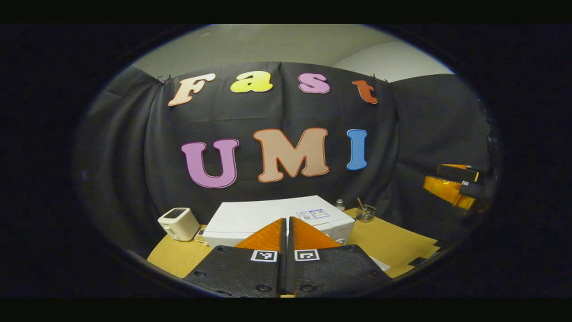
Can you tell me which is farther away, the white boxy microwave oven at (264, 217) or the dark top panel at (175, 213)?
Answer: the dark top panel
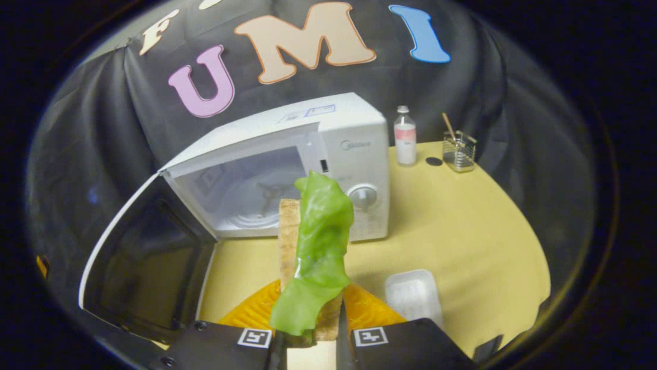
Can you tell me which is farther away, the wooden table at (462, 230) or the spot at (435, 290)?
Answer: the wooden table at (462, 230)
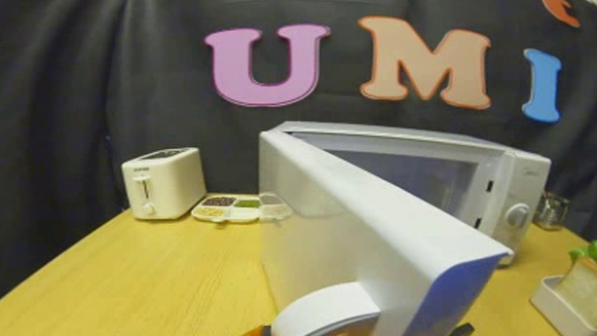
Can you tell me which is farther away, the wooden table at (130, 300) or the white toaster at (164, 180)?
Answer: the white toaster
